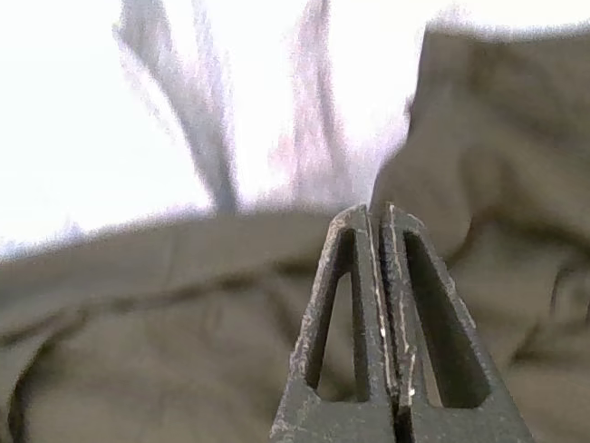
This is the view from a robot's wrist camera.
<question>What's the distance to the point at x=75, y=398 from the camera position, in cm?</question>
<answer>The camera is 28.5 centimetres from the point at x=75, y=398.</answer>
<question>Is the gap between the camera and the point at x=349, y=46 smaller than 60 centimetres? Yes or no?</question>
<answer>yes</answer>
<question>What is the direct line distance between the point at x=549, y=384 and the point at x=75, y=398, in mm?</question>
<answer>Close to 216 millimetres.</answer>
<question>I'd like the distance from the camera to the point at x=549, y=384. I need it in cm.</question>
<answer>It's roughly 19.9 centimetres from the lens.</answer>
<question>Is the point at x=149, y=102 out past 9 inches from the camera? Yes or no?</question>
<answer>yes</answer>
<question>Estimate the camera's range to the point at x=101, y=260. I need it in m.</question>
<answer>Looks like 0.302 metres.</answer>
